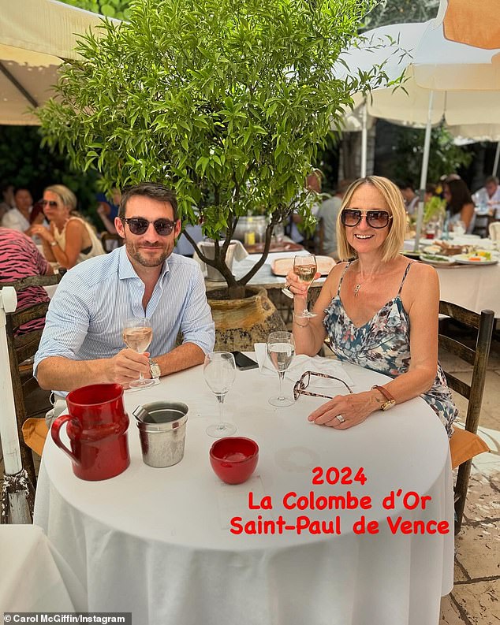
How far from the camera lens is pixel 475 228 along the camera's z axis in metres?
7.96

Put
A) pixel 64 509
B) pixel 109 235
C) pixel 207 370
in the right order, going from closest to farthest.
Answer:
1. pixel 64 509
2. pixel 207 370
3. pixel 109 235

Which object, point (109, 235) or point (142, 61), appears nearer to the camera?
point (142, 61)

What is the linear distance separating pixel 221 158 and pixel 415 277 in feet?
3.57

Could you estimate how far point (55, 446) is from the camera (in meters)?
1.46

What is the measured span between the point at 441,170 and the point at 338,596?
1242 centimetres

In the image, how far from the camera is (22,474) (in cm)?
153

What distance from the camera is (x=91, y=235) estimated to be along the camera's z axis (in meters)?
4.66

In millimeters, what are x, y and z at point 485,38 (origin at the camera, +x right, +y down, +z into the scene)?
(1191, -1388, 2484)

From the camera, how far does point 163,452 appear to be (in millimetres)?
1321

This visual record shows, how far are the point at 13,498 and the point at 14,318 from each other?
35.9 inches

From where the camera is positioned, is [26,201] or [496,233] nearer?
[496,233]

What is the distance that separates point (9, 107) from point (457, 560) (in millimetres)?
5981

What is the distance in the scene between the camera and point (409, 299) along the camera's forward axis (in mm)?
2117

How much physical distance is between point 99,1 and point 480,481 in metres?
7.81

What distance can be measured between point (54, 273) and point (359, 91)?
9.47ft

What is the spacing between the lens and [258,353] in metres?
2.16

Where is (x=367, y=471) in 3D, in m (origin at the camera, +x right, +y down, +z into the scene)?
(0.32, 0.43, 1.32)

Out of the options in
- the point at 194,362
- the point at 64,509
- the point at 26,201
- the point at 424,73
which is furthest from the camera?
the point at 26,201

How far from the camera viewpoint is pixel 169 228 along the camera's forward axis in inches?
85.9

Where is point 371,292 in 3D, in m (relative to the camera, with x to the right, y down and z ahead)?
(0.56, -0.09, 2.27)

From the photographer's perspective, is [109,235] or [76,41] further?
[109,235]

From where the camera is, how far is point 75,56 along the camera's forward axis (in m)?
2.82
